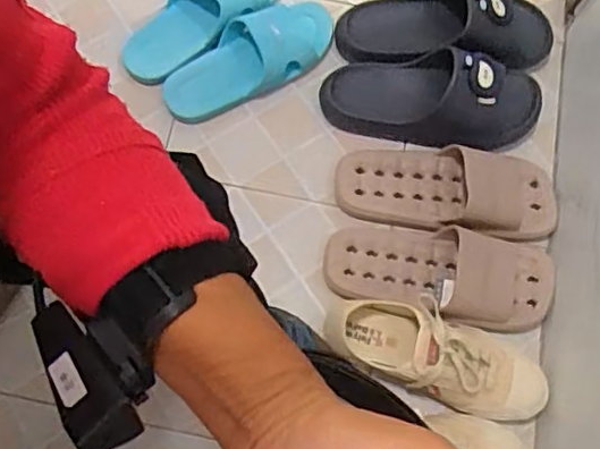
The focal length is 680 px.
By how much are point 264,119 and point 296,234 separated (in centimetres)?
16.9

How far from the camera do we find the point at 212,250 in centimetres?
31.3

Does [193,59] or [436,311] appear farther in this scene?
[193,59]

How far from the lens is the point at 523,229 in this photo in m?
0.866

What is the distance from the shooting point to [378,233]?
851mm

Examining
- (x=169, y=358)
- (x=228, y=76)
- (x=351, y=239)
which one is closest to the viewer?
(x=169, y=358)

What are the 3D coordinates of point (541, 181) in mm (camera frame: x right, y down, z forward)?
(304, -54, 867)

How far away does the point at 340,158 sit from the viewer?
88.3 cm

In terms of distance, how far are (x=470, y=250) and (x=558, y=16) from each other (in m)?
0.423

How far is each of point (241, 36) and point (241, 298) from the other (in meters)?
0.678

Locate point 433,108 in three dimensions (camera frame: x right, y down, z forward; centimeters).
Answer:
(16.8, -14.7, 85.9)

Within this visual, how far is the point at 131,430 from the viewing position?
0.311 m

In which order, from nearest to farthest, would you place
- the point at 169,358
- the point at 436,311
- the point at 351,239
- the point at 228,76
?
the point at 169,358 < the point at 436,311 < the point at 351,239 < the point at 228,76

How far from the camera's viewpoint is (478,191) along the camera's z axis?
86.1 centimetres

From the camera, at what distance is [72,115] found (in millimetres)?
314

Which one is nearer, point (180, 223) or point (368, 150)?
point (180, 223)

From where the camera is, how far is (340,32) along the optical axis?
93.3 centimetres

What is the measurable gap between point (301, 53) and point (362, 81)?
89 mm

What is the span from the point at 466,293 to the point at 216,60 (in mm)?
457

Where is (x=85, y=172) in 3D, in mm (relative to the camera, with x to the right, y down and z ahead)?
(-99, -24, 309)

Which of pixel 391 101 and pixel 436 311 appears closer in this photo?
pixel 436 311

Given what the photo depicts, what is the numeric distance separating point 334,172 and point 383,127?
0.088m

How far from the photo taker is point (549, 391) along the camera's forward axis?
0.767 meters
